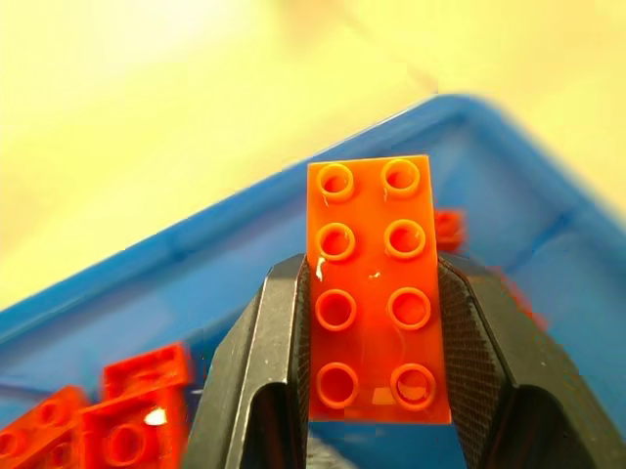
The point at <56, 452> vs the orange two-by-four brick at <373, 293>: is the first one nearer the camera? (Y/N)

N

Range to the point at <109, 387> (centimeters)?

The camera is 13.5 cm from the point at <109, 387>.

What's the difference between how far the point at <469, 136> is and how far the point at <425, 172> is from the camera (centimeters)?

Roughly 5.4 cm.

